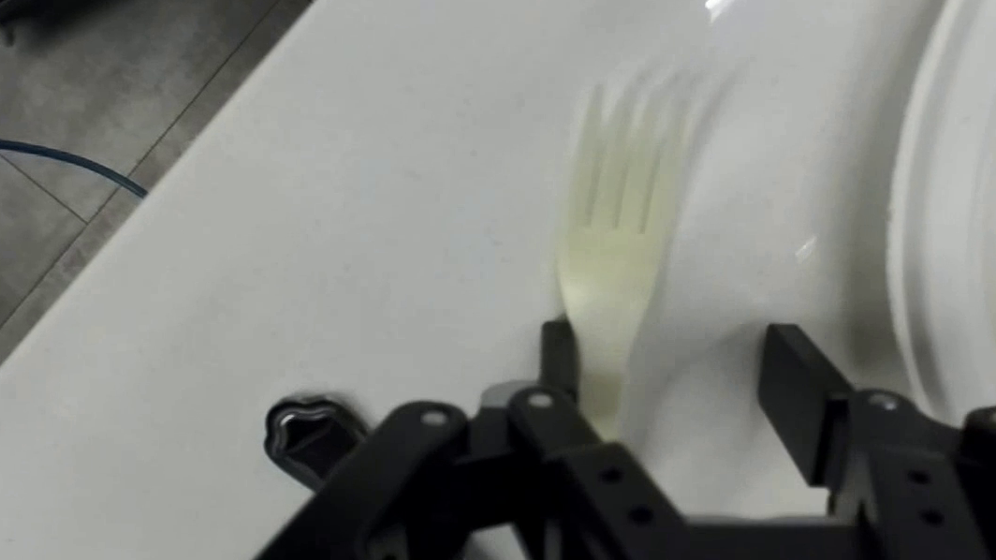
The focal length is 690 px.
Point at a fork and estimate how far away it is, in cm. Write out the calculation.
Location: (629, 157)
Edge pixels: (559, 243), (663, 262)
Apparent size = sqrt((663 - 559)**2 + (262 - 243)**2) = 106 px
Physical size ~ 2.6 cm
Distance = focal length * physical size / apparent size = 690 * 2.6 / 106 = 16.9 cm
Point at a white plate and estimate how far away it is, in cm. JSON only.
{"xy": [978, 270], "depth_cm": 15.3}
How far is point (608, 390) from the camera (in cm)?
17.1
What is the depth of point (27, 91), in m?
0.937
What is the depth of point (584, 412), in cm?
16.9
